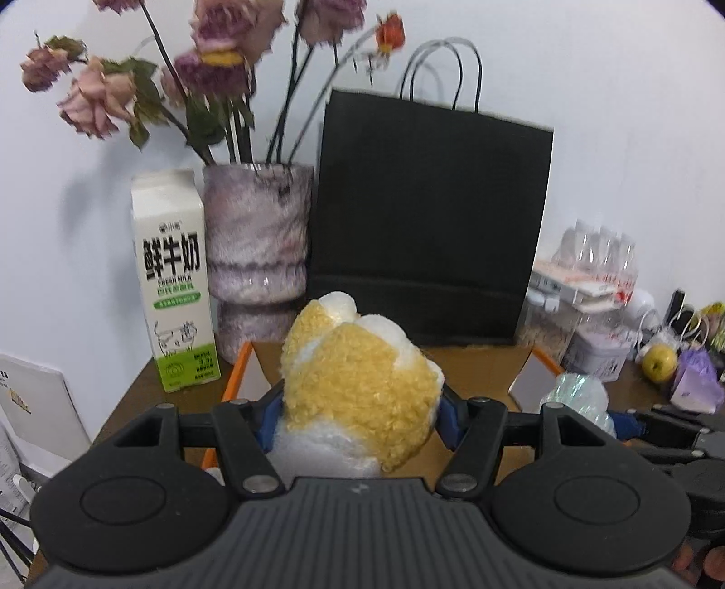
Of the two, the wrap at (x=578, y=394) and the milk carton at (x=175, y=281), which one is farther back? milk carton
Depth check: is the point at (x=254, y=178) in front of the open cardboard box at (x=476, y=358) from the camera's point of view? yes
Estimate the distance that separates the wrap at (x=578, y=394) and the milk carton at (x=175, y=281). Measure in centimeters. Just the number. 35.0
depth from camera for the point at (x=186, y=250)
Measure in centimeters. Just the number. 29.8
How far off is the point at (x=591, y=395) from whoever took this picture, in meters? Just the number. 0.169
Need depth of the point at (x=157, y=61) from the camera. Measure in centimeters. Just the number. 32.7
